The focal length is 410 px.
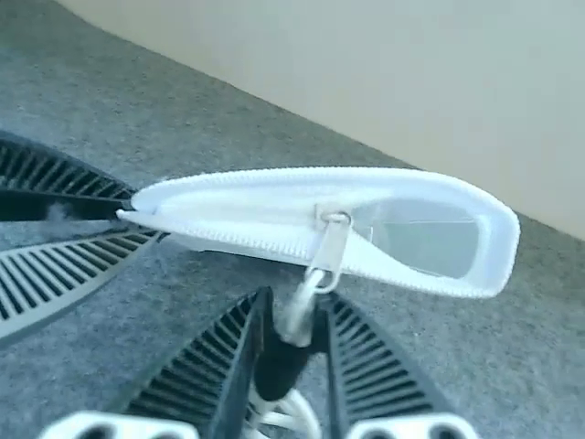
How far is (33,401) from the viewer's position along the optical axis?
0.203 m

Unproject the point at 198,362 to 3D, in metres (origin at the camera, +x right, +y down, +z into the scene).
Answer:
(-0.023, 0.032, 0.092)

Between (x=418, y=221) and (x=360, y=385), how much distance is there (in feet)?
0.210

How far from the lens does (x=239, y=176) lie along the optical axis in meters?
0.137

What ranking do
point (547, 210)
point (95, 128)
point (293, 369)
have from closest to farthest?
point (293, 369)
point (95, 128)
point (547, 210)

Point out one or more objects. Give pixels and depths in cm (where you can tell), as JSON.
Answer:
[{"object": "black pull cord", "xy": [279, 362]}, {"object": "slider", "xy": [334, 218], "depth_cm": 13.1}]

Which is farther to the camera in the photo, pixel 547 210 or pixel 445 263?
pixel 547 210

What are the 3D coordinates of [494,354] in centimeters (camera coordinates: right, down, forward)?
(13.5, 9.6, 29.4)

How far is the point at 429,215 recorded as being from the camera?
13.4cm

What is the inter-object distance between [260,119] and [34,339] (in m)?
0.324

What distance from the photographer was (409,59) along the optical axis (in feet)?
1.370

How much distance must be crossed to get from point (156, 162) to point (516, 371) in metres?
0.334

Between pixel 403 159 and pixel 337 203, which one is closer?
pixel 337 203

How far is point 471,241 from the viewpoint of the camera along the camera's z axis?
139 millimetres

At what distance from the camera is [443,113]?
432 millimetres

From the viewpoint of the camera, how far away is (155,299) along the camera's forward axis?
0.866 ft

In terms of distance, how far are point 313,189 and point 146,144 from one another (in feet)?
1.014

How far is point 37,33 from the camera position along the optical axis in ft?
1.694
